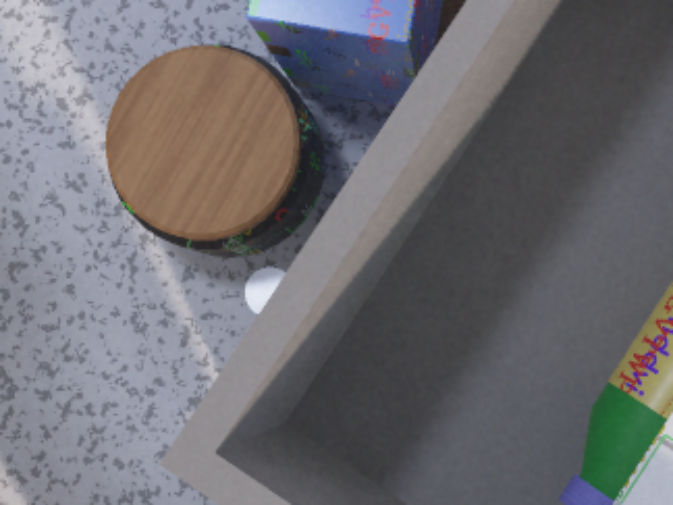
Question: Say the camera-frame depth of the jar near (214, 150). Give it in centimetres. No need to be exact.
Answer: Close to 72cm.

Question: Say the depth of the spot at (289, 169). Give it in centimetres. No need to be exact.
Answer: Close to 72cm.

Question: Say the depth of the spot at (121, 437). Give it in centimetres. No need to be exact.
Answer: Close to 81cm.

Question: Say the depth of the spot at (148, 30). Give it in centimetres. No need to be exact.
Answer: Close to 82cm.

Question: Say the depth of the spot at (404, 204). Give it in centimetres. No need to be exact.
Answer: Close to 68cm.

